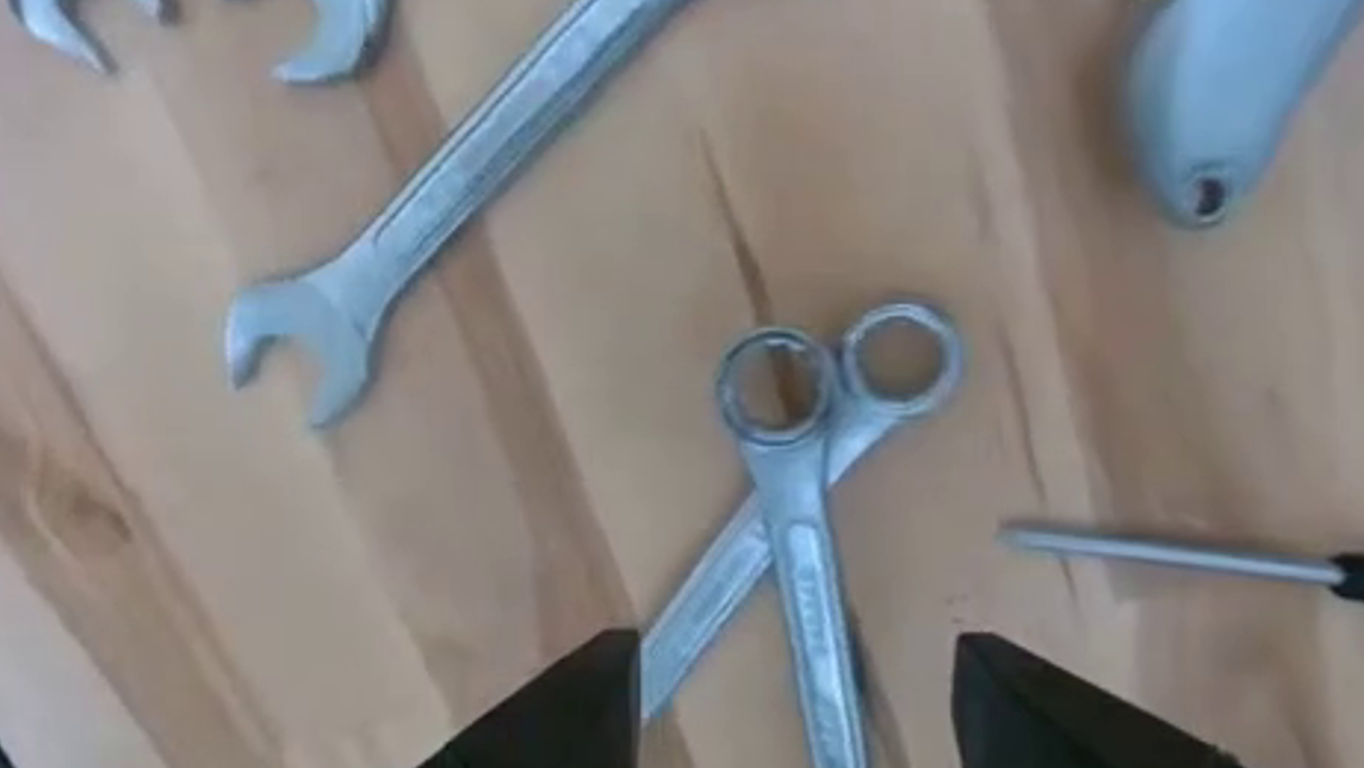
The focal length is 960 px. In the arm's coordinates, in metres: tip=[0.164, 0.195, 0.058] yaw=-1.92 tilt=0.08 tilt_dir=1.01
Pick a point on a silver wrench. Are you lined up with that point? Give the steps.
Silver wrench: at (869, 415)
Going straight down, the gripper lands at: (806, 487)
Offset right in the image ~ 0.010 m
Offset up in the image ~ 0.012 m
Image right, in the arm's axes = (cos(yaw), sin(yaw)) = (cos(-1.92), sin(-1.92)) = (-0.342, -0.940)
Image up, in the arm's axes = (-sin(yaw), cos(yaw)) = (0.940, -0.342)
Move = offset right * image right + offset up * image up = 0.010 * (-0.342, -0.940) + 0.012 * (0.940, -0.342) = (0.008, -0.014) m
New position = tip + move = (0.164, 0.195) + (0.008, -0.014) = (0.172, 0.181) m
Distance to move = sqrt(0.008**2 + (-0.014)**2) = 0.016 m
Lined up (within 0.02 m)? 0.016 < 0.02, so yes
